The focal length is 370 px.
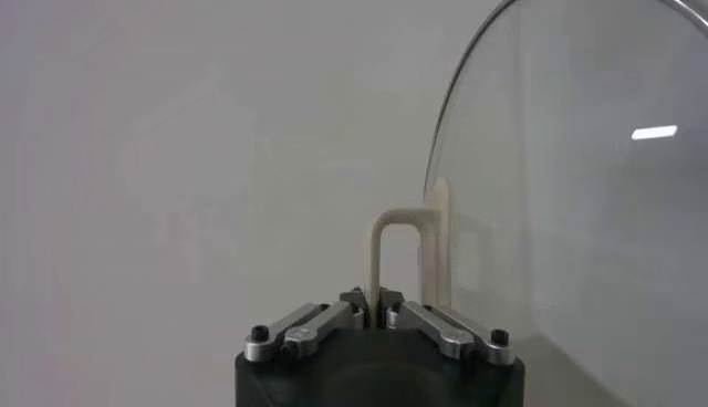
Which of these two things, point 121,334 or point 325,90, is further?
point 121,334

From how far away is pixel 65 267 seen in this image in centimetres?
61.2

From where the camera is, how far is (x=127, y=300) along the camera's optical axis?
0.607 metres

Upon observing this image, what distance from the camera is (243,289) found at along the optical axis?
0.590m

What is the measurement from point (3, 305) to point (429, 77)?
2.667ft

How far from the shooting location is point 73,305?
2.022 ft

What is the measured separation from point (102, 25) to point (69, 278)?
41.9 cm

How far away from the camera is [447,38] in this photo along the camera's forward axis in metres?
0.540

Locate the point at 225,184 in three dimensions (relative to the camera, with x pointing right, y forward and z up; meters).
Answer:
(-0.208, 0.578, 0.033)

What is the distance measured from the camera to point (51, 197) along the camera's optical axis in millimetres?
603

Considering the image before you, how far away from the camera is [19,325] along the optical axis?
2.056 feet

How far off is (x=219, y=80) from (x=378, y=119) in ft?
0.843

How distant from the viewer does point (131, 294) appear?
60.6cm

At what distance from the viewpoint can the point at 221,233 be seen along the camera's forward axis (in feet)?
1.920

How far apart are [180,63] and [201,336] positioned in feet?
1.457

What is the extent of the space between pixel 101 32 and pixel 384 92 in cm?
46.0

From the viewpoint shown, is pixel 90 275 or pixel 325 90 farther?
pixel 90 275

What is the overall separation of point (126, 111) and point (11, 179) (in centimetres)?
23.7

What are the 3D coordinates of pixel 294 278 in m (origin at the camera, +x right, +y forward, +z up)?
(-0.098, 0.582, -0.117)

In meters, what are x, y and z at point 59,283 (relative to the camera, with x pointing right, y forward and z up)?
(-0.507, 0.615, -0.134)
